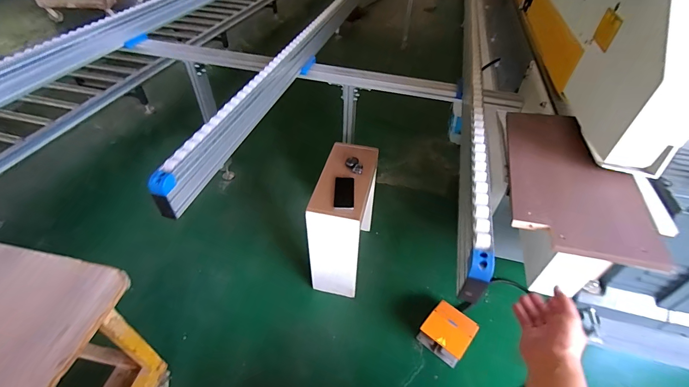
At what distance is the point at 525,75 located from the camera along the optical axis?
4.131 ft

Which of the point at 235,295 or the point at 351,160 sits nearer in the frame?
the point at 351,160

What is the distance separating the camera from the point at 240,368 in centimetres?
127.1

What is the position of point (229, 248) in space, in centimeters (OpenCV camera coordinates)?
(-63.2, 30.2, 182.3)

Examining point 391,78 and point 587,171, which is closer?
point 587,171

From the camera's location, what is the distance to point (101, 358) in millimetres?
1132

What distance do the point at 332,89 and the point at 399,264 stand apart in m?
1.258

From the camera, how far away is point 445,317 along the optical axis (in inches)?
52.08

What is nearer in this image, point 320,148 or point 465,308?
point 465,308

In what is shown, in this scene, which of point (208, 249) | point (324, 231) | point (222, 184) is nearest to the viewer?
point (324, 231)

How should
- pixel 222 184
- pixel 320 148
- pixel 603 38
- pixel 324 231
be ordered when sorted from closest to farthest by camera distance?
pixel 603 38 < pixel 324 231 < pixel 222 184 < pixel 320 148

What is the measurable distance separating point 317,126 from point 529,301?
1.924 metres

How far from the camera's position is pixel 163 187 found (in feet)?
2.438

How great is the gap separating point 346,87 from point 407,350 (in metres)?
1.121

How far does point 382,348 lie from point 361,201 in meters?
0.621

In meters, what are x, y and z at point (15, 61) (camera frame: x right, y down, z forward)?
(-1.198, -0.482, 1.205)

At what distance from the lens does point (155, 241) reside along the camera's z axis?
174.2 cm

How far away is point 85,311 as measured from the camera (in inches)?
29.65

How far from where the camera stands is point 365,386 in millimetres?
1234

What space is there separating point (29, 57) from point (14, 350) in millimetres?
1103

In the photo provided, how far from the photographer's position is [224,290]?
1572 millimetres

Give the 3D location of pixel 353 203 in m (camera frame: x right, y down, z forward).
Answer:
(0.034, 0.036, 1.184)

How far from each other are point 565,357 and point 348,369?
3.342 ft
